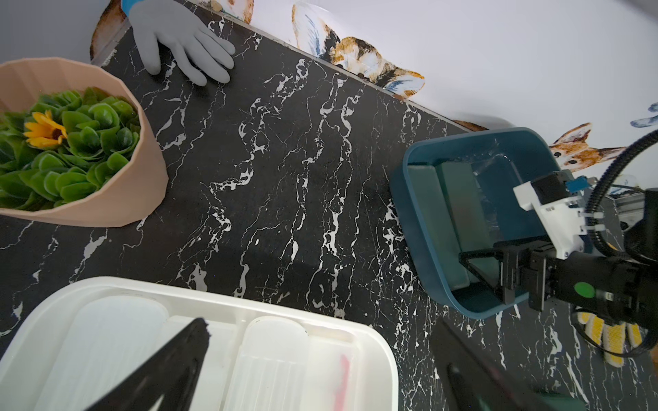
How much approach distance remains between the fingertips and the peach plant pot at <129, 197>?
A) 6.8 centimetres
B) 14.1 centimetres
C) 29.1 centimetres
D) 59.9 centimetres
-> B
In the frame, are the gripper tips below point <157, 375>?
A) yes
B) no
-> B
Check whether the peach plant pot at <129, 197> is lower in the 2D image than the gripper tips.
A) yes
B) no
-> B
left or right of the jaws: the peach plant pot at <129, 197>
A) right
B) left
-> B
